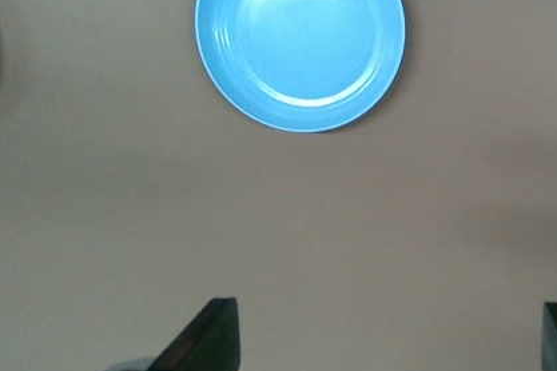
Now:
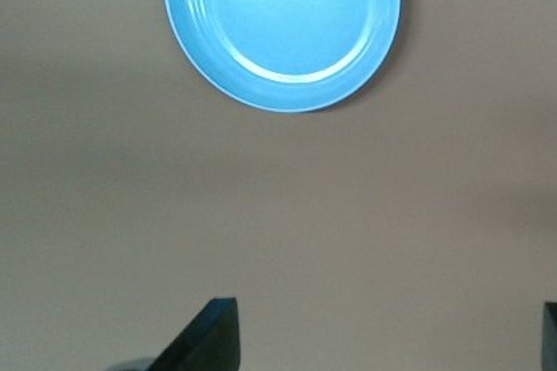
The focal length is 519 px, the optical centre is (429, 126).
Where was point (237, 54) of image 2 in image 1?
[254, 77]
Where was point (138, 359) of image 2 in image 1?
[138, 359]
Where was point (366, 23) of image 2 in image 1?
[372, 57]
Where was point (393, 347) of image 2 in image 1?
[378, 350]
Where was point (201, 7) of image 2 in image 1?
[226, 35]
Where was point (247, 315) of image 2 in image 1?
[246, 316]
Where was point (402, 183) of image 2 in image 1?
[395, 199]
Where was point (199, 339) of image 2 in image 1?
on the gripper
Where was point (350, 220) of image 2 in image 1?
[346, 231]
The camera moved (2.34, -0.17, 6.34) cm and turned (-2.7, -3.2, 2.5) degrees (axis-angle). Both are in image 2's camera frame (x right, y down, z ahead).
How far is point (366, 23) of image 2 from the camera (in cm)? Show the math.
In image 1: (372, 57)
Lens distortion: small
Corrected for the turn = (372, 57) rotated by (2.7, 3.2, -2.5) degrees = (397, 34)
Disparity in x = 397 - 366 = 31 px
Pixels from centre = 397 - 429 = -32 px
Depth = (focal length * move right - pixels from centre * move ahead) / disparity = (519 * 2.34 - (-32) * 6.34) / 31 = (1214.46 - (-202.88)) / 31 = 1417.34 / 31 = 45.7 cm
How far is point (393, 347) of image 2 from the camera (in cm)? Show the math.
In image 1: (378, 350)
Lens distortion: small
Corrected for the turn = (378, 350) rotated by (2.7, 3.2, -2.5) degrees = (417, 322)
Disparity in y = 322 - 347 = -25 px
Pixels from centre = 322 - 126 = 196 px
Depth = (focal length * move down - pixels from centre * move ahead) / disparity = (519 * (-0.17) - 196 * 6.34) / (-25) = (-88.23 - 1242.64) / (-25) = -1330.87 / (-25) = 53.2 cm
